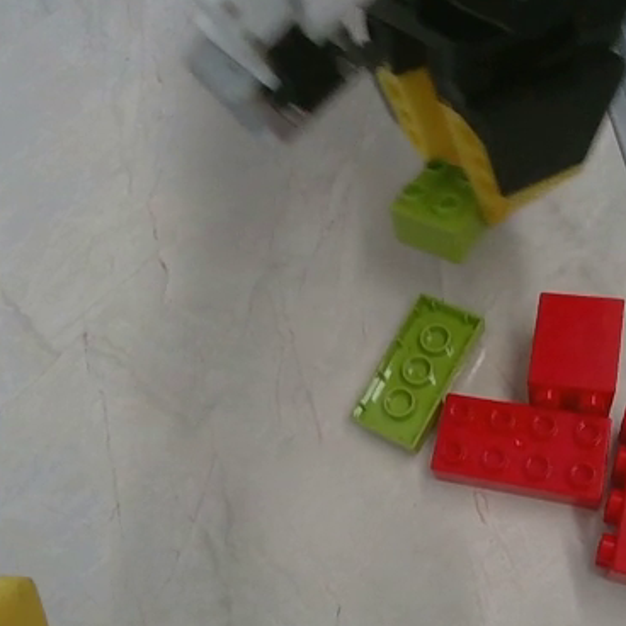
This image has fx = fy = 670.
Q1. Would the flat lime plate at (419, 373) get closer to the centre if the camera's view shifted left?
(1) yes
(2) no
A1. (2)

Q2. In photo terms, if a rope tied to the flat lime plate at (419, 373) is pulled leftwards, does the flat lime plate at (419, 373) move away from the centre or toward the centre?
(1) away from the centre
(2) toward the centre
A2. (2)

